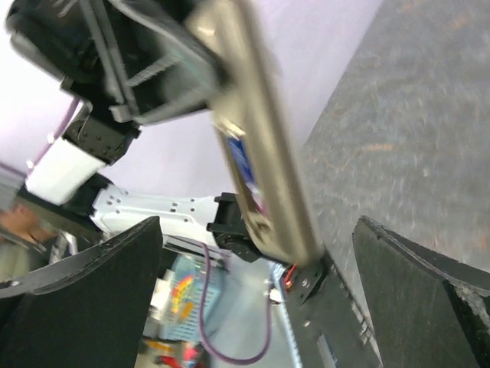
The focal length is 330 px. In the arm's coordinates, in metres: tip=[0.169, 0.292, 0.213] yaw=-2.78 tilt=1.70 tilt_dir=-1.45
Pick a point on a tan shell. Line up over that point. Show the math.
Tan shell: pixel (264, 153)
Going straight down, the gripper lands at: (303, 241)
Offset right in the picture ≈ 0.023 m, after correcting for the viewing angle (in raw pixels, the point is left of the landing spot)
Offset up in the picture ≈ 0.019 m
Picture right, in the arm's axes = (cos(yaw), sin(yaw)) = (cos(-2.78), sin(-2.78)) = (-0.935, -0.354)
Picture up, in the arm's axes = (-sin(yaw), cos(yaw)) = (0.354, -0.935)
Move = offset right * picture right + offset up * picture up = 0.023 * (-0.935, -0.354) + 0.019 * (0.354, -0.935) = (-0.015, -0.026) m
New position = tip + move = (0.169, 0.292) + (-0.015, -0.026) = (0.154, 0.266) m
Distance to move = sqrt((-0.015)^2 + (-0.026)^2) = 0.030 m
Already lined up (within 0.02 m)? 0.030 >= 0.02, so no
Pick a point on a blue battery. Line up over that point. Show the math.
Blue battery: pixel (243, 162)
Going straight down, the gripper lands at: (303, 241)
Offset right in the picture ≈ 0.009 m, after correcting for the viewing angle (in raw pixels, the point is left of the landing spot)
Offset up in the picture ≈ 0.027 m
Picture right, in the arm's axes = (cos(yaw), sin(yaw)) = (cos(-2.78), sin(-2.78)) = (-0.935, -0.354)
Picture up, in the arm's axes = (-sin(yaw), cos(yaw)) = (0.354, -0.935)
Move = offset right * picture right + offset up * picture up = 0.009 * (-0.935, -0.354) + 0.027 * (0.354, -0.935) = (0.001, -0.028) m
New position = tip + move = (0.169, 0.292) + (0.001, -0.028) = (0.170, 0.264) m
Distance to move = sqrt(0.001^2 + (-0.028)^2) = 0.028 m
Already lined up (within 0.02 m)? 0.028 >= 0.02, so no
